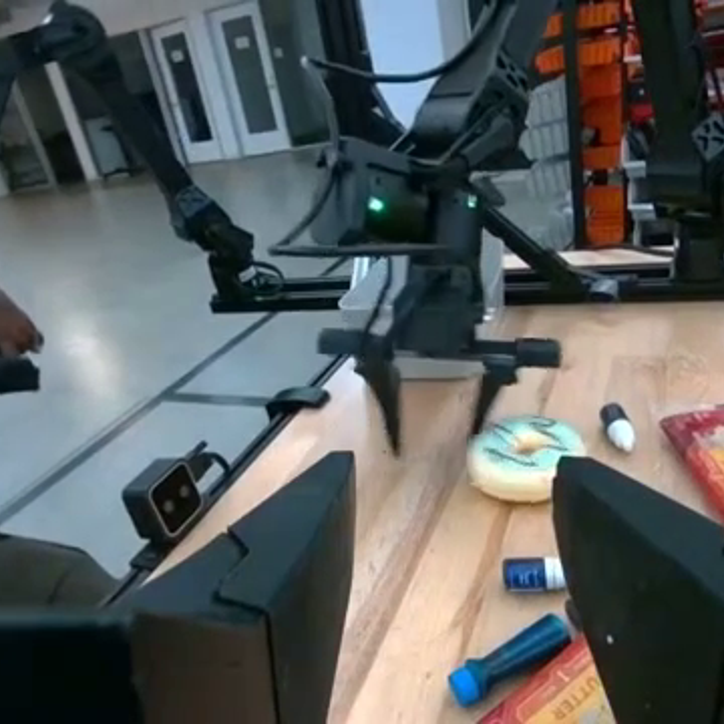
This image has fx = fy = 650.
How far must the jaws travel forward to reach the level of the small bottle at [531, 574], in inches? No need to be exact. The small bottle at [531, 574]: 8in.
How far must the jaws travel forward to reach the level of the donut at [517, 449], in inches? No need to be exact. The donut at [517, 449]: 12in.
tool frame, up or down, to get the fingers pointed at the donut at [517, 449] It's down in the gripper's frame.
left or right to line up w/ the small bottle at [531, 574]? right
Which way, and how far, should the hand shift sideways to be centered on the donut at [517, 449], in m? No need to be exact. Approximately 0.08m right.
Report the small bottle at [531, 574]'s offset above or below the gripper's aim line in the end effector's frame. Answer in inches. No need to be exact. The gripper should go 7in down.
